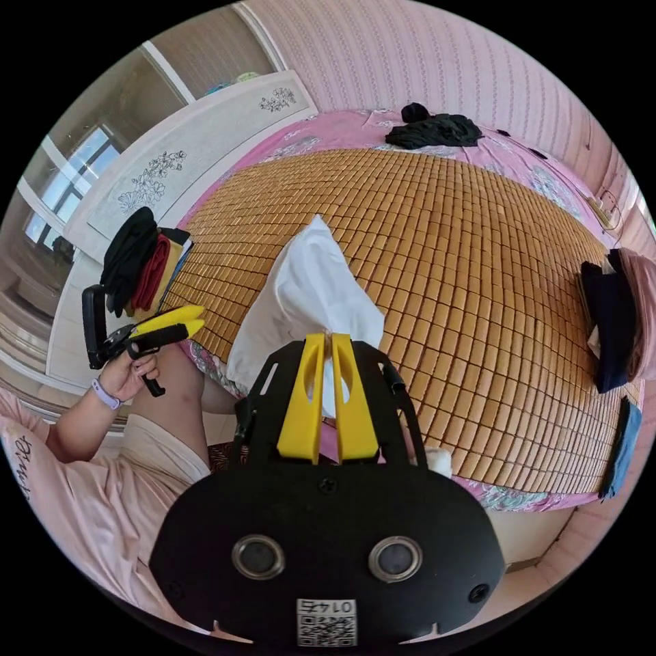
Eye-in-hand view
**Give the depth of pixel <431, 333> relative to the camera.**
0.251 m

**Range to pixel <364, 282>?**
0.302 m

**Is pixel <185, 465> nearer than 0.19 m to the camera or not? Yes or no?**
no

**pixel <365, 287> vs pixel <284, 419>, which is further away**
pixel <365, 287>

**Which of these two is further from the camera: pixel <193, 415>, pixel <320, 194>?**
pixel <320, 194>

